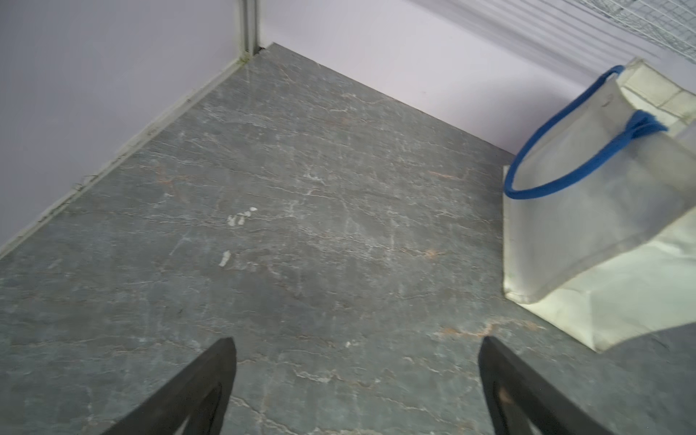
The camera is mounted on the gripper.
Is the canvas bag @ column 600, row 195 positioned to the left or right of the gripper in this frame?
Answer:
right
Measured only along the gripper's pointing direction, how far away from the fingertips is the canvas bag @ column 600, row 195? I need it in millimeters.
Answer:
195 mm
